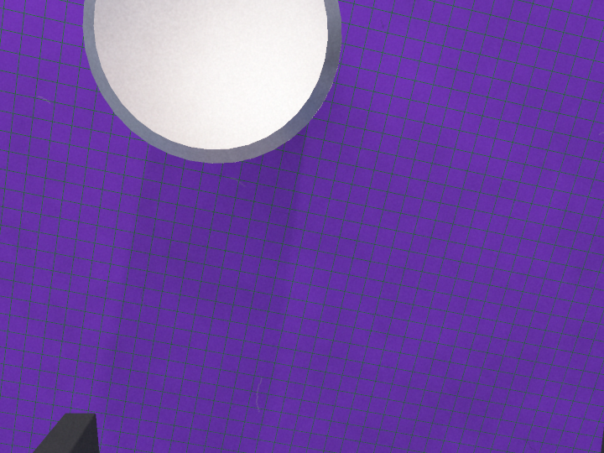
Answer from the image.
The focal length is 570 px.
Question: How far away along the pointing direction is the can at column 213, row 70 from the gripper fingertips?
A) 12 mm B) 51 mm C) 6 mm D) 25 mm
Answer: B

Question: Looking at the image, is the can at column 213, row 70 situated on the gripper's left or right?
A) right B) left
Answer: B

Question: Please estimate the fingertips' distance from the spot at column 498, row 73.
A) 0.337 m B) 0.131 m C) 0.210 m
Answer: C

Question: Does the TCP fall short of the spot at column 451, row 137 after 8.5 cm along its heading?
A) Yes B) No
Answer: A

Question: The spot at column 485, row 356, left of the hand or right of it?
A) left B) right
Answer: B

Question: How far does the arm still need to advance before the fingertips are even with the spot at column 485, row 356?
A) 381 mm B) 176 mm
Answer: B

